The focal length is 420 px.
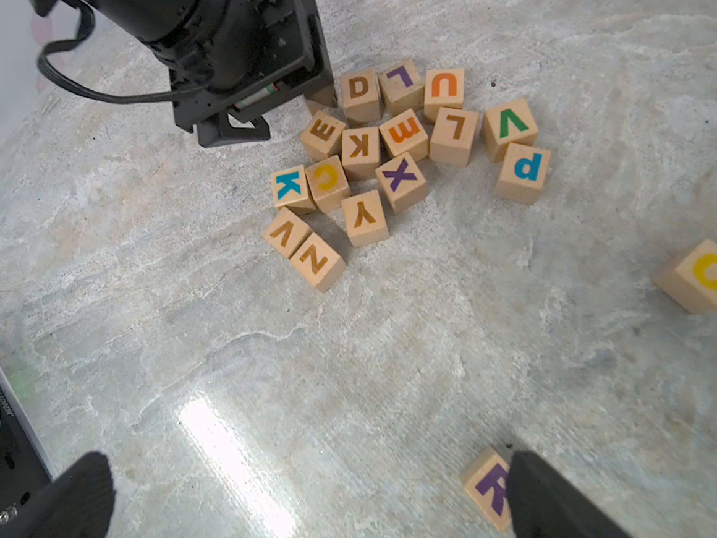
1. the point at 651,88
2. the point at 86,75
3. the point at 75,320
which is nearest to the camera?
the point at 651,88

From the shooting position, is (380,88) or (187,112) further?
(380,88)

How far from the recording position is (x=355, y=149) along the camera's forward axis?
330mm

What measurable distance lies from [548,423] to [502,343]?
0.054 metres

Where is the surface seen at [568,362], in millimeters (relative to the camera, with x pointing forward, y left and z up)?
(305, -141, -58)

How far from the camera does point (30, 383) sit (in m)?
0.366

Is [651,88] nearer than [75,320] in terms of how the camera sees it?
Yes

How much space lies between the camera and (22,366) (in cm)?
37.1

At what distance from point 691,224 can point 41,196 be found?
1.910ft

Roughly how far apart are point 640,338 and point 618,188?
10.1 cm

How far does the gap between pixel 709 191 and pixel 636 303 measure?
0.092 meters

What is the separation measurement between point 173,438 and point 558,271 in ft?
1.054

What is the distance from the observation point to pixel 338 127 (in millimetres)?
337

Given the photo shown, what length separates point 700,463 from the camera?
283mm

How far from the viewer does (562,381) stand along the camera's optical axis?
303 millimetres

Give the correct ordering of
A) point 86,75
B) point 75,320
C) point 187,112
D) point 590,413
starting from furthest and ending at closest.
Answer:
point 86,75 > point 75,320 > point 590,413 > point 187,112

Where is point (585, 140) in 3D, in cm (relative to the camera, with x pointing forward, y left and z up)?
(33.5, -17.3, 9.4)

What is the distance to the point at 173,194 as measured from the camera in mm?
384

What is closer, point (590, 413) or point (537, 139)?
point (590, 413)

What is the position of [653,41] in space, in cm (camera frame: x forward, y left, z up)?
(34.3, -23.1, 16.9)

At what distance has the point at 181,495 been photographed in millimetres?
324

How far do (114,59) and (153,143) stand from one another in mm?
131

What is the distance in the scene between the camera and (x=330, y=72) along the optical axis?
0.260 meters
